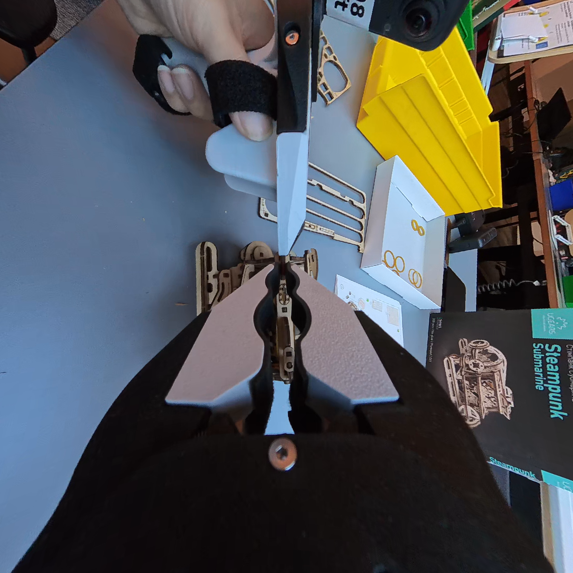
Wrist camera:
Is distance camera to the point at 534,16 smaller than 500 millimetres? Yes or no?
No.
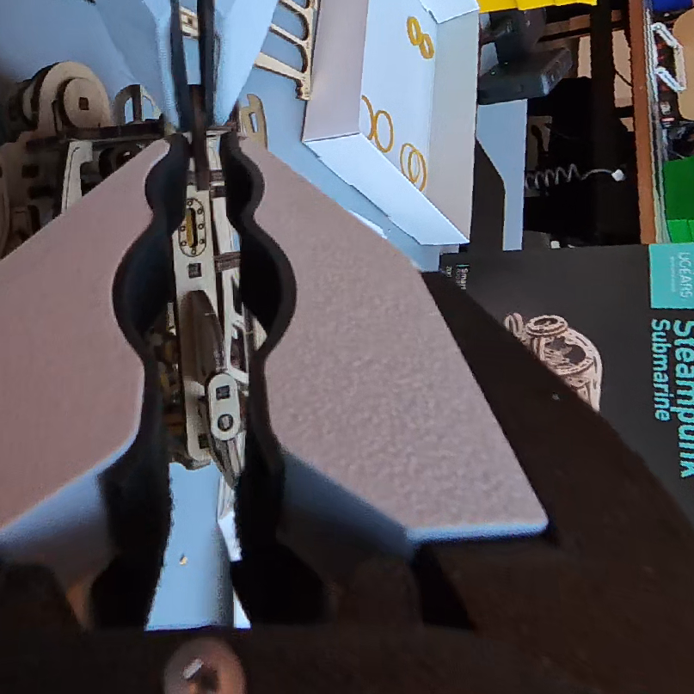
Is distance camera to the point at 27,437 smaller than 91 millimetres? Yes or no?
Yes.
